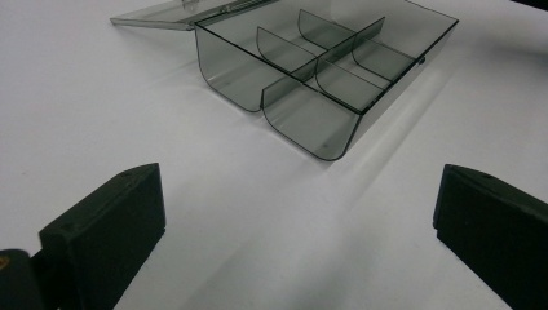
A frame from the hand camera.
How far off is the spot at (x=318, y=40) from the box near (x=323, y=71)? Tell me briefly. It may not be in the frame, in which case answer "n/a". Straight line: 6.6 centimetres.
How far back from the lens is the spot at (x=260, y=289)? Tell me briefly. The camera is 12.4 centimetres from the spot at (x=260, y=289).
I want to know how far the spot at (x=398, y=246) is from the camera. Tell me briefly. It's 14.5 centimetres away.
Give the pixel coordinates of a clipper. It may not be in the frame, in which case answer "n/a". n/a
